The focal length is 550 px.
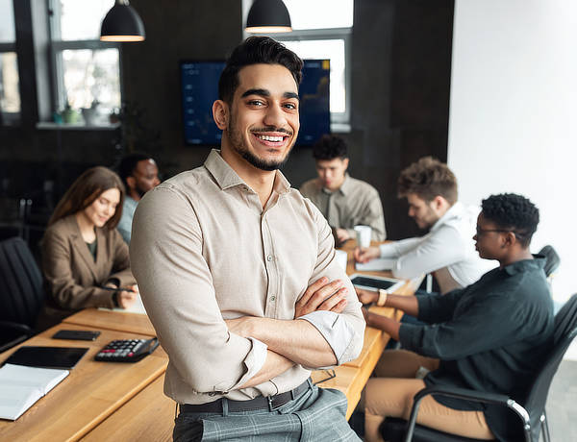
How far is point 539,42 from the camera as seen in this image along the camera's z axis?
12.6ft

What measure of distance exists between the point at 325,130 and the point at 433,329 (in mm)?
3000

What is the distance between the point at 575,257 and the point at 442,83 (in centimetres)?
168

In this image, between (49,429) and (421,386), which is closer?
(49,429)

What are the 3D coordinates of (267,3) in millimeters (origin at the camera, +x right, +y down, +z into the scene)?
(-116, -1226, 3092)

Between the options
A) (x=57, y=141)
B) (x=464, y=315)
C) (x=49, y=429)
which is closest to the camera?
(x=49, y=429)

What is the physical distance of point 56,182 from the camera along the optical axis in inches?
208

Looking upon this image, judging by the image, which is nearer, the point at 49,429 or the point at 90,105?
the point at 49,429

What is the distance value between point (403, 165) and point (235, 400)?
3.77 metres

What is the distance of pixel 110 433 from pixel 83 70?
472 cm

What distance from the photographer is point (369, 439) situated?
2230 mm

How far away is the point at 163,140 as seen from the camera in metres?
5.38

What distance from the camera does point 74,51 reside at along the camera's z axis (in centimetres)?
530

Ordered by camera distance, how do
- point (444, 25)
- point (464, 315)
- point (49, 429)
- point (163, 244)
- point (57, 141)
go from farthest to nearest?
point (57, 141), point (444, 25), point (464, 315), point (49, 429), point (163, 244)

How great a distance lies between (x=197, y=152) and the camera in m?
5.29

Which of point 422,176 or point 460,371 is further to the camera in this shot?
point 422,176

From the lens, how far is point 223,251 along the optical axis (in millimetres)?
1170

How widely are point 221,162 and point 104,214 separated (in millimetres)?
1661

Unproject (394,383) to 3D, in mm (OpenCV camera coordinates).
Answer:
(431, 661, 2227)

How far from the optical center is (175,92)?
5273 mm

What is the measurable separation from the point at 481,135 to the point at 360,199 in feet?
3.46

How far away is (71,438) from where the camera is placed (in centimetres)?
134

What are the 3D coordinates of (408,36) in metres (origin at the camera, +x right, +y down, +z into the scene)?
(0.97, -1.51, 4.47)
